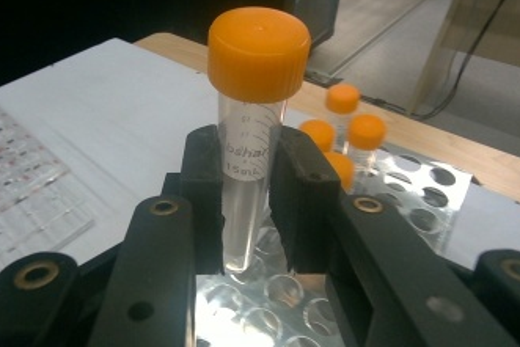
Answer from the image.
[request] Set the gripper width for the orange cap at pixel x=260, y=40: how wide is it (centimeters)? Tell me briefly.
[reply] roughly 1.8cm
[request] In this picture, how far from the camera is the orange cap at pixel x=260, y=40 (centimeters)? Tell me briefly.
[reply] Looks like 5.9cm.
